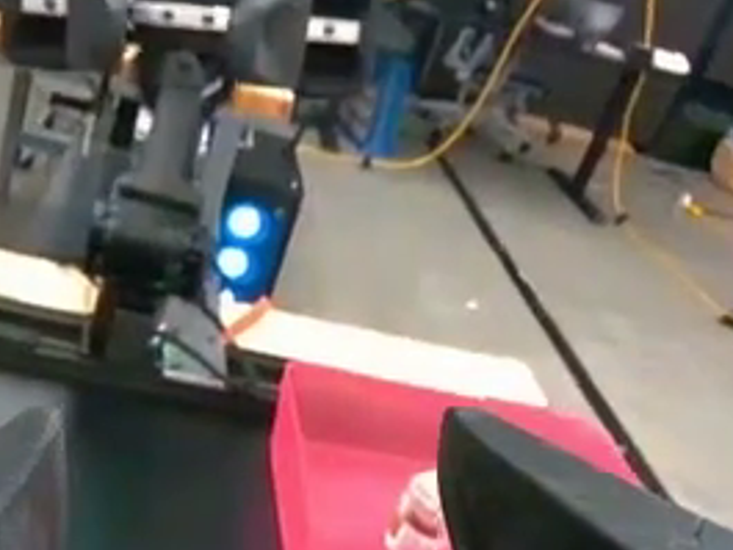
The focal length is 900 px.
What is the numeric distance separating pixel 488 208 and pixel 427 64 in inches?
30.33

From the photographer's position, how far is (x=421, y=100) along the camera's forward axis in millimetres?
4625

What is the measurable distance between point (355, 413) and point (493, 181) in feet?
13.624

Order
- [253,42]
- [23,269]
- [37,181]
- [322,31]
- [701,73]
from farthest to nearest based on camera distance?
1. [701,73]
2. [37,181]
3. [23,269]
4. [322,31]
5. [253,42]

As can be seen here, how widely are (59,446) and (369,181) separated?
13.405ft

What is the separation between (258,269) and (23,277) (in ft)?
3.249

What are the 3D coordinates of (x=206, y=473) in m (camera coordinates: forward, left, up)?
(0.618, 0.112, -0.139)

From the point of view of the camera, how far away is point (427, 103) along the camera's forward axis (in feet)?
15.188

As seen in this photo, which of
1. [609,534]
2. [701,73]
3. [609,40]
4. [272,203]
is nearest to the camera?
[609,534]

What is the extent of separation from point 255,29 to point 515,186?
4.455 m

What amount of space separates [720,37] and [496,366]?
4.612 meters

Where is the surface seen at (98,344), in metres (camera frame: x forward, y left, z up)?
(0.667, 0.205, -0.053)

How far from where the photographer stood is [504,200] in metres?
4.500

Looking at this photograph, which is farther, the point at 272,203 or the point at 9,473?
the point at 272,203

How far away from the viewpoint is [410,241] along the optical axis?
3598 millimetres

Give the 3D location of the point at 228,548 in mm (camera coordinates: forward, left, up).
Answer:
(557, 87, -172)

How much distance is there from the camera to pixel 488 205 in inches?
170.58

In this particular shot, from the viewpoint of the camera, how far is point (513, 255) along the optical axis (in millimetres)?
3807

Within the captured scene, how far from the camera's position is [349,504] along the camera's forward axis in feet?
2.087

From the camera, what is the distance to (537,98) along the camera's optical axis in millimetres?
4811

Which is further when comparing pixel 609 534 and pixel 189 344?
pixel 189 344

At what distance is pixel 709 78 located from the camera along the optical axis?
209.57 inches

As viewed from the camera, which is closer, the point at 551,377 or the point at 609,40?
the point at 551,377
